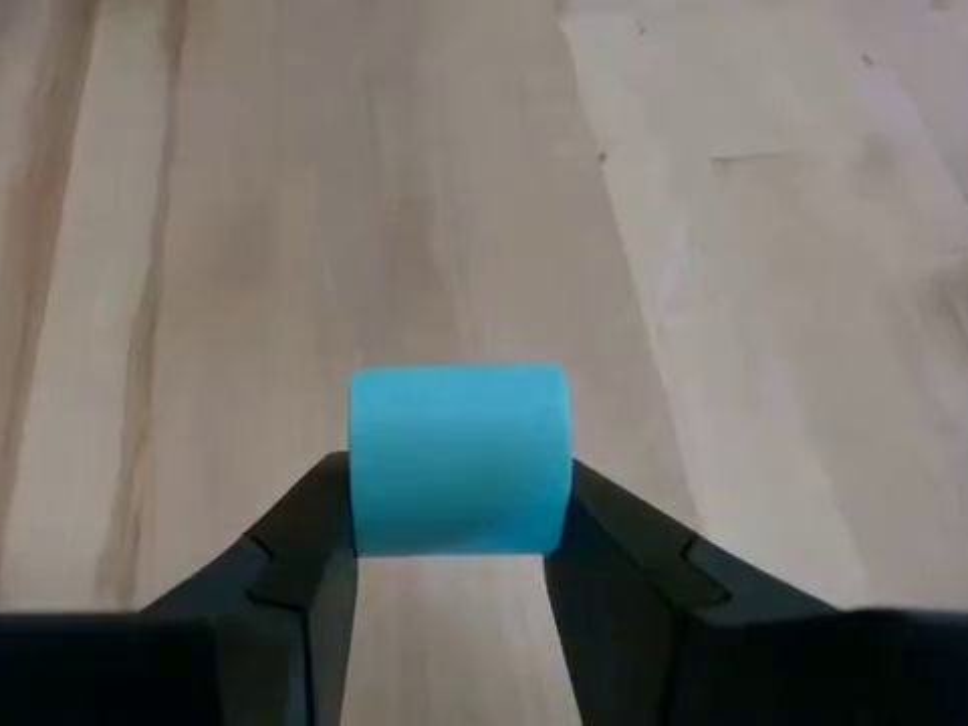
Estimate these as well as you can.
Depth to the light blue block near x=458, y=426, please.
8.7 cm
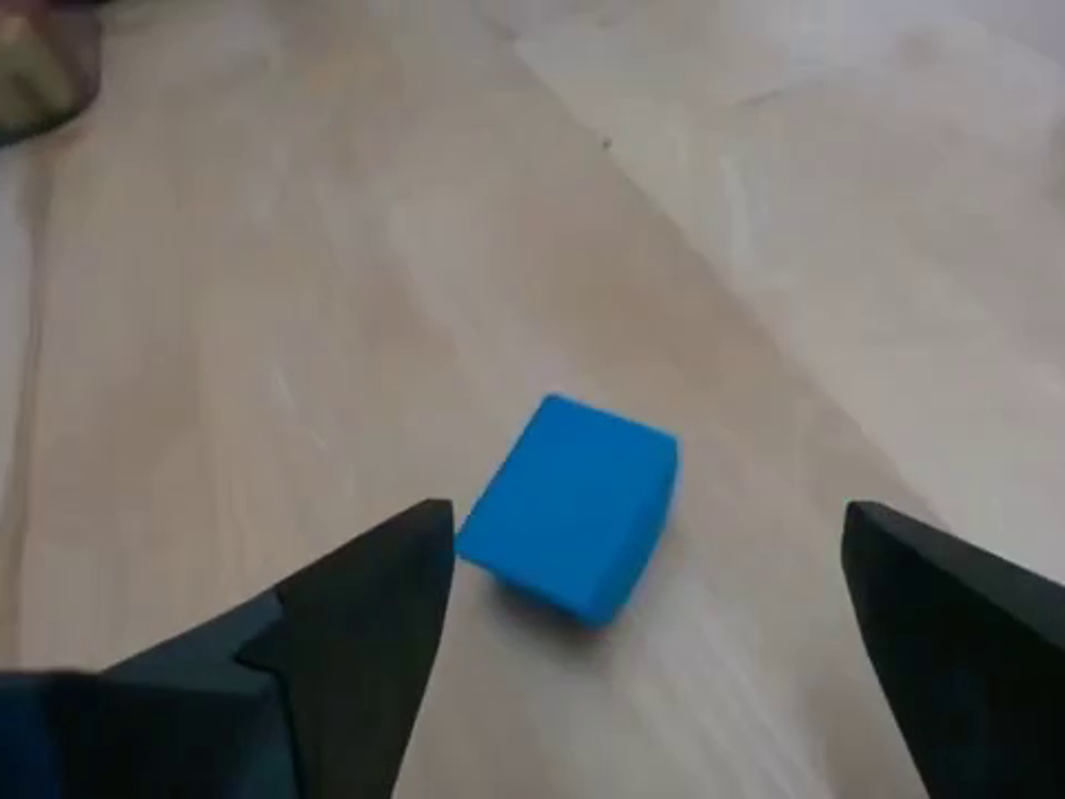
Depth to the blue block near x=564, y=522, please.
13.3 cm
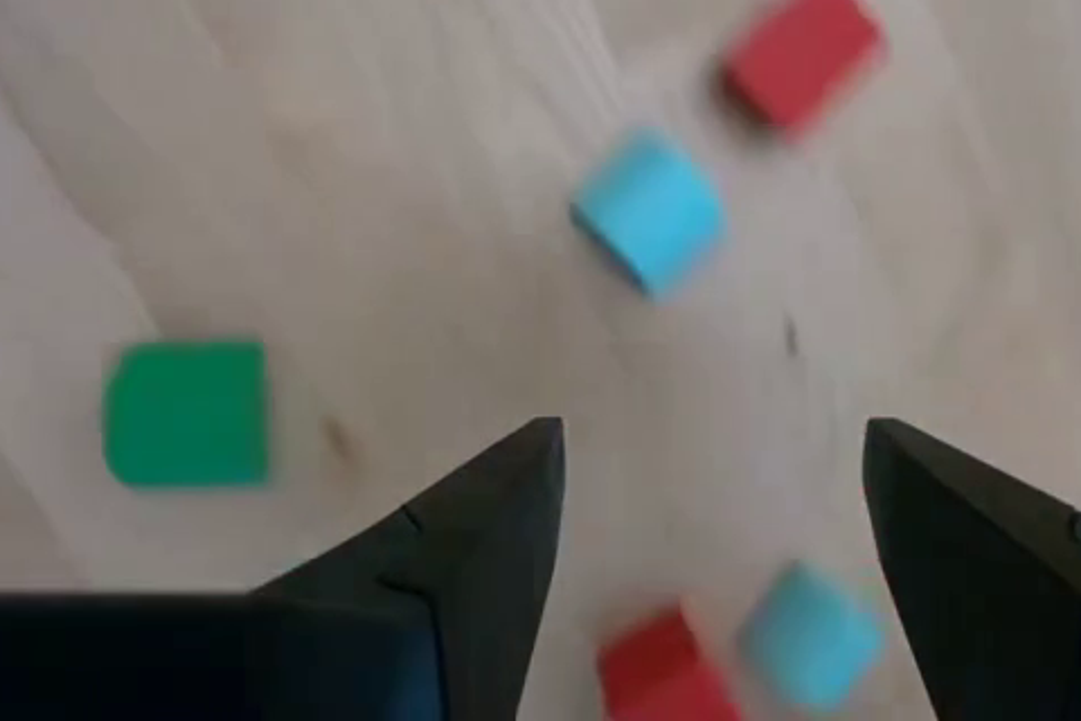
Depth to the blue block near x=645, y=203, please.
18.9 cm
